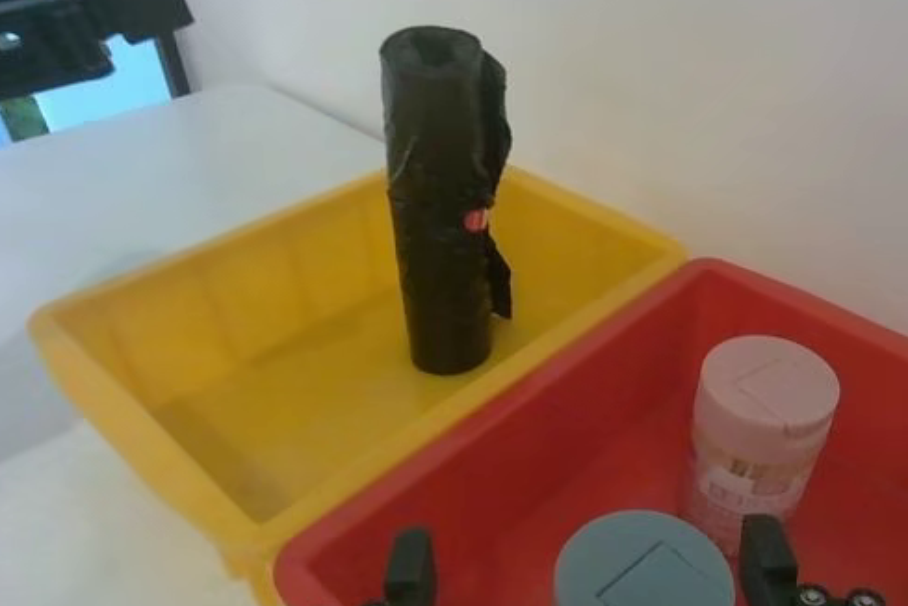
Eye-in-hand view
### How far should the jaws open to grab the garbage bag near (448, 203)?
Best guess: 5 cm.

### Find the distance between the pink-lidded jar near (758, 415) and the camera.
Roughly 25 cm.

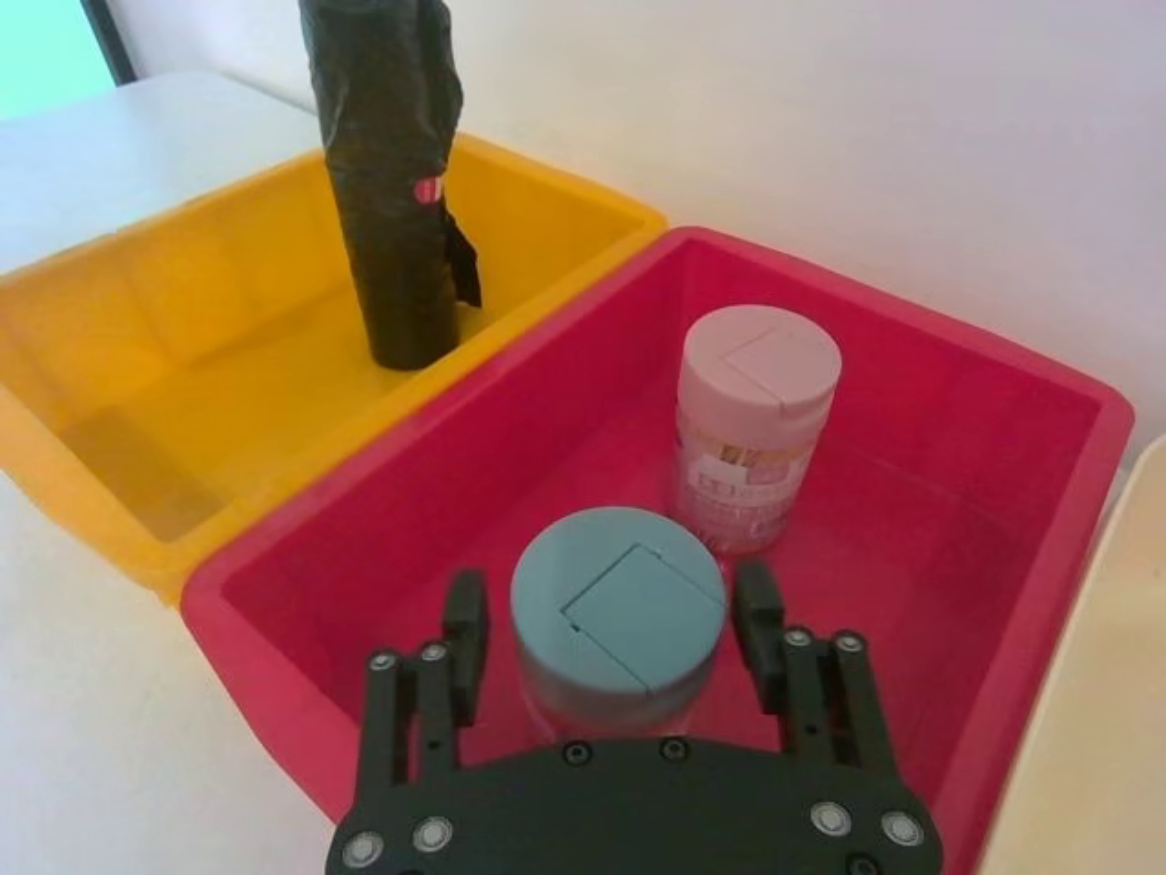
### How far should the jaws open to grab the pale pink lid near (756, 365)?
Best guess: 4 cm.

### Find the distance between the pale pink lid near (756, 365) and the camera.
Roughly 22 cm.

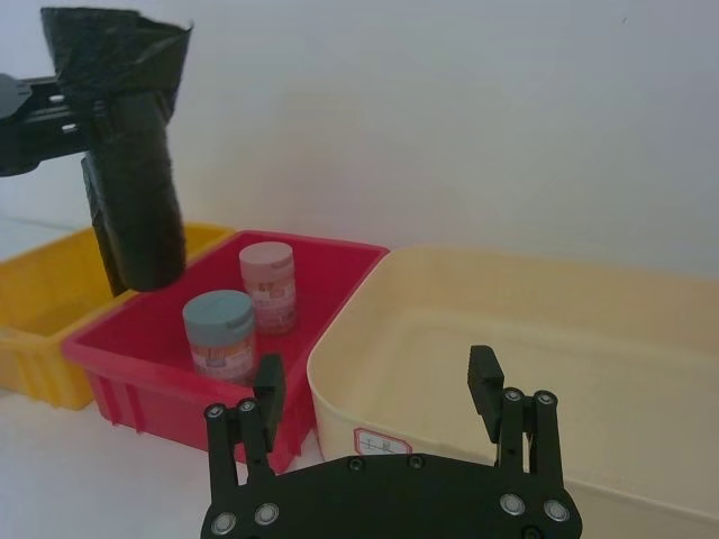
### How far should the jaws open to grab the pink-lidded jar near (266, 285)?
Best guess: 4 cm.

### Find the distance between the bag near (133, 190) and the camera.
Roughly 23 cm.

